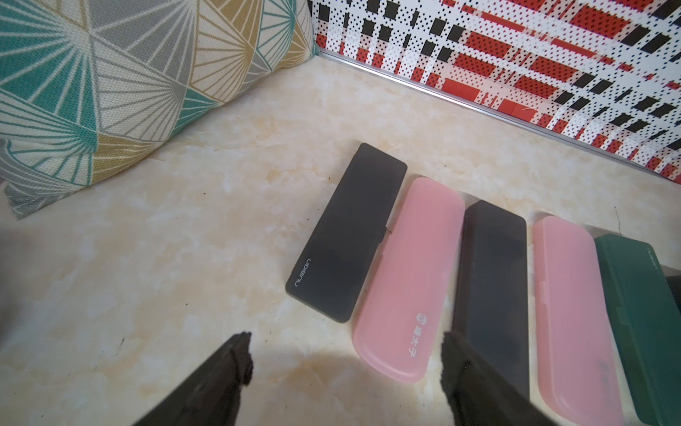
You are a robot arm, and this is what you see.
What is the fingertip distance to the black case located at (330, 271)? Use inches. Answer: Something like 5.5 inches.
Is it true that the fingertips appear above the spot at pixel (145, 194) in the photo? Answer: No.
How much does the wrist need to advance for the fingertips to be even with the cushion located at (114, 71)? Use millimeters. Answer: That'd be 146 millimeters.
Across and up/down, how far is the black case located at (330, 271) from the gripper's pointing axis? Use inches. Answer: Go 0.5 inches left and 2.7 inches down.
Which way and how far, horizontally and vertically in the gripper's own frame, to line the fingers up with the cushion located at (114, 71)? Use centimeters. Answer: It's 17.5 centimeters left and 9.4 centimeters up in the gripper's frame.
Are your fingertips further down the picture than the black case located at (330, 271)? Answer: Yes.
